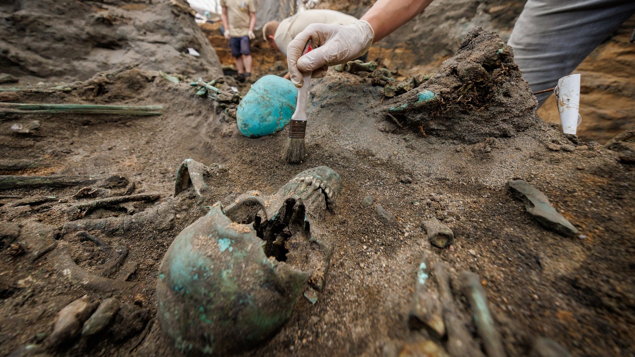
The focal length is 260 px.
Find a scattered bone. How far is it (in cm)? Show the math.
Position in the image: (107, 203)
Edge pixels: (66, 212), (160, 194)
Size in pixels = sqrt((160 - 66)^2 + (212 - 194)^2) = 96 px
Actual size ≈ 12.4 cm
Distance = focal length * actual size / size in pixels = 260 * 12.4 / 96 = 33.6 cm
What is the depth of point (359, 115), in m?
0.474
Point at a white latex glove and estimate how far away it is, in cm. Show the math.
Position in the image: (327, 47)
Edge pixels: (288, 64), (372, 29)
Size in pixels = sqrt((372 - 288)^2 + (64 - 29)^2) = 91 px
Actual size ≈ 14.4 cm
Distance = focal length * actual size / size in pixels = 260 * 14.4 / 91 = 41.1 cm
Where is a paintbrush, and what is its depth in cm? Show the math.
Position in the image: (298, 120)
Edge pixels: (293, 162), (310, 40)
Size in pixels = sqrt((310 - 293)^2 + (162 - 40)^2) = 123 px
Actual size ≈ 18.9 cm
Distance = focal length * actual size / size in pixels = 260 * 18.9 / 123 = 40.0 cm
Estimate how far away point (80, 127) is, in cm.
54.0
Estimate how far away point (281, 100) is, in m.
0.476
